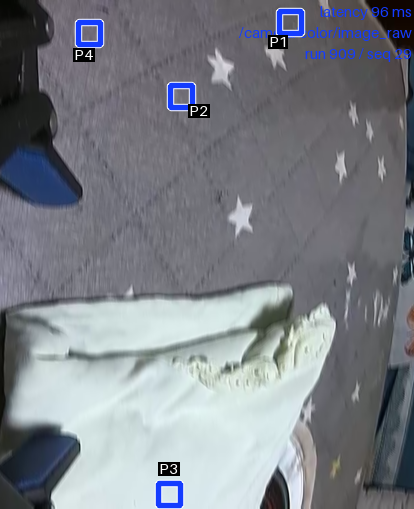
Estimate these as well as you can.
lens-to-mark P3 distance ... 232 millimeters
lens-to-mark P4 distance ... 184 millimeters
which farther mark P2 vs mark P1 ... mark P1
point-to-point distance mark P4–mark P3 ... 256 millimeters
